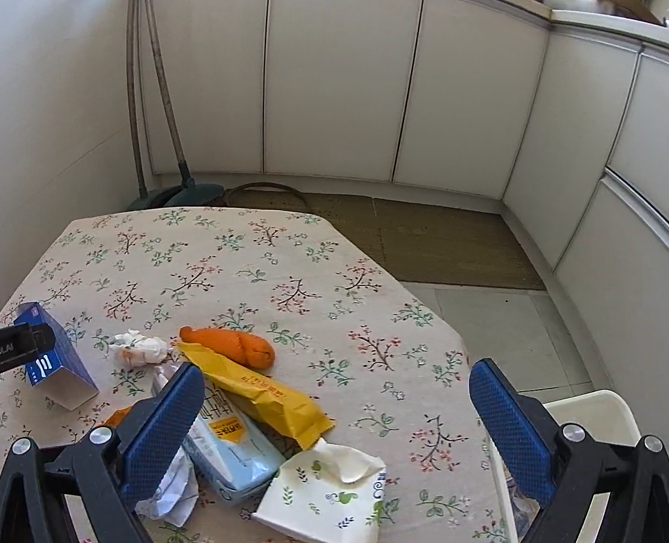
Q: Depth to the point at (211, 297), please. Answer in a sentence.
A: The camera depth at the point at (211, 297) is 34.5 cm.
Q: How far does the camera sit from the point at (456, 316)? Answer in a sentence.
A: The point at (456, 316) has a depth from the camera of 72.2 cm.
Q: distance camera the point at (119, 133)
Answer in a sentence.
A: The range from the camera to the point at (119, 133) is 71.6 cm.
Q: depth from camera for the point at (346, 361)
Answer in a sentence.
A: The distance between the lens and the point at (346, 361) is 31.0 cm.
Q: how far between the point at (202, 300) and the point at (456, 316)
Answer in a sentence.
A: The real-world distance between the point at (202, 300) and the point at (456, 316) is approximately 57.6 cm.
